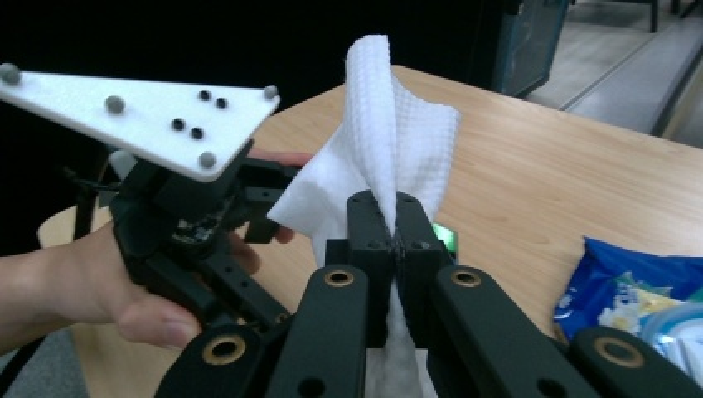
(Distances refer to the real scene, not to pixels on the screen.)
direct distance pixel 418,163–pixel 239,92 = 8.5 cm
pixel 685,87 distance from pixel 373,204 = 179.8 cm
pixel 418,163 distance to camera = 11.6 cm
